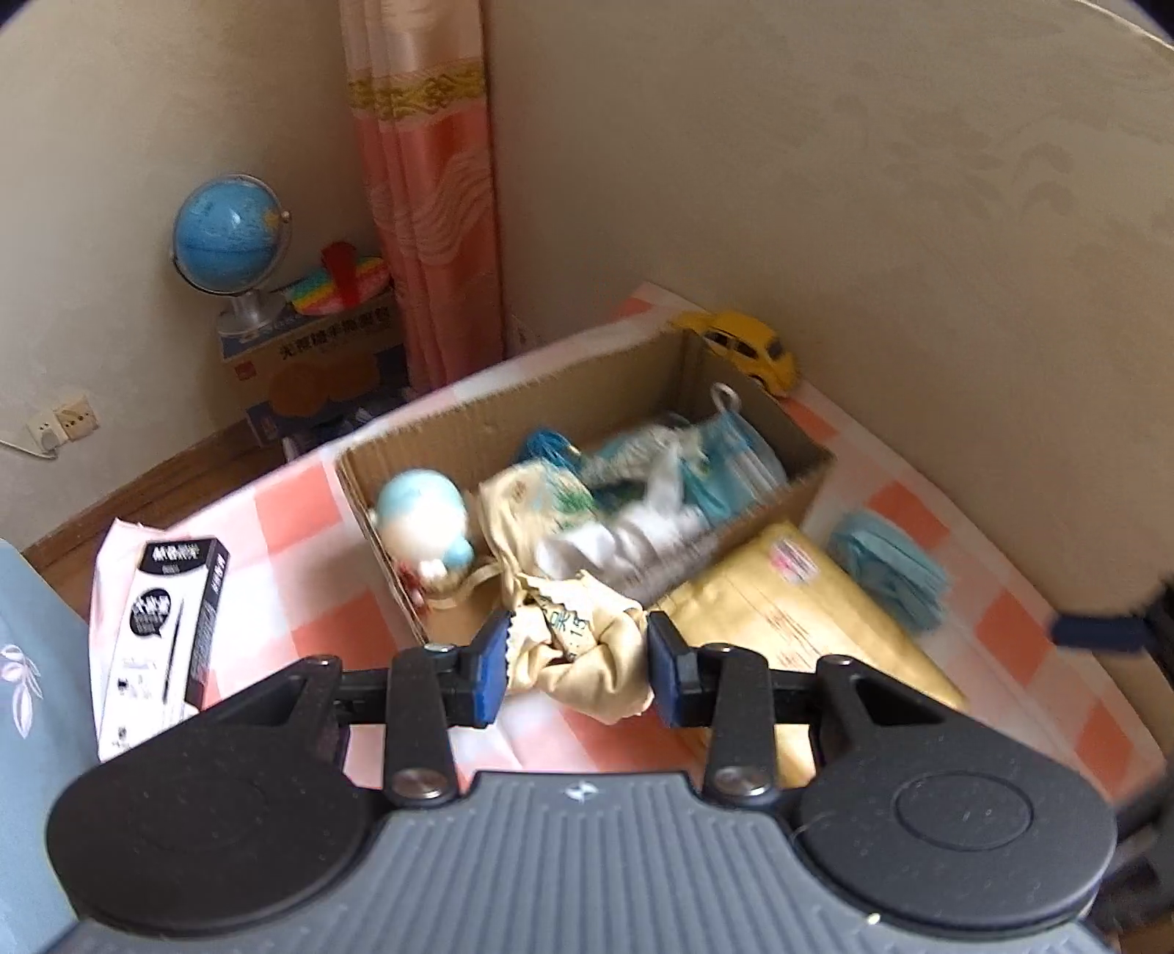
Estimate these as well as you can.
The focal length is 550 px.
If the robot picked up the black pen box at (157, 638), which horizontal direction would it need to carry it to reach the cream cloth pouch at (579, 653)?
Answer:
Right.
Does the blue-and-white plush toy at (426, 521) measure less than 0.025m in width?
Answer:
No.
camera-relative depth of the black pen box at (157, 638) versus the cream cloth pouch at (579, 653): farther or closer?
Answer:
Farther.
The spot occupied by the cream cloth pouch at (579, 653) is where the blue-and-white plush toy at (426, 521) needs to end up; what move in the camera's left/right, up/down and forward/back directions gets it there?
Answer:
0.071m right / 0.029m down / 0.107m back.
